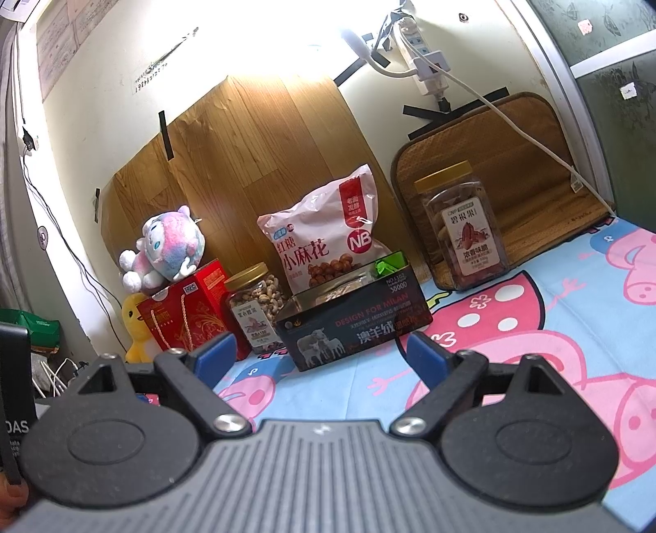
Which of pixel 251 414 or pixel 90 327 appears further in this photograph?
pixel 90 327

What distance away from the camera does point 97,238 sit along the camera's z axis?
76.5 cm

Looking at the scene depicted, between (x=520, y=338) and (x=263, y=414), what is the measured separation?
31.2 centimetres

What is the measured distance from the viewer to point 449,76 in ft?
1.272

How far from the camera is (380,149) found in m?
0.540

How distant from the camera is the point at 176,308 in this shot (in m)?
0.571

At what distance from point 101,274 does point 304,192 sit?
72.4 centimetres

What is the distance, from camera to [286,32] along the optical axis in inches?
19.60

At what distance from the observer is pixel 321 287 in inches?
20.56

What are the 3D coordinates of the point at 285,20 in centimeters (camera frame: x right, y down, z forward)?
(-7.1, -50.9, 49.0)

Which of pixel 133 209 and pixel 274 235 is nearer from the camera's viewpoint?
pixel 274 235

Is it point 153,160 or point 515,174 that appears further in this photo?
point 153,160

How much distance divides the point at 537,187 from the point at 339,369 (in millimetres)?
489

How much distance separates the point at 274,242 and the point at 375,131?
287mm

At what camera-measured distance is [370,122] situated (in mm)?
529

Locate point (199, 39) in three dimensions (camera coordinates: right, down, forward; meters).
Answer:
(-0.283, -0.524, 0.533)

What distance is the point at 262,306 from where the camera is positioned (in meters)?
0.539

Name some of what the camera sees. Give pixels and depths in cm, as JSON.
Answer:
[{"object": "pecan jar", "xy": [463, 225], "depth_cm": 38.1}, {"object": "dark open tin box", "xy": [361, 328], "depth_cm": 39.4}, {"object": "cashew jar", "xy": [256, 312], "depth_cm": 54.3}, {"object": "red gift box", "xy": [184, 320], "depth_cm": 57.8}, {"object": "pink snack bag", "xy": [328, 242], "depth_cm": 53.4}]
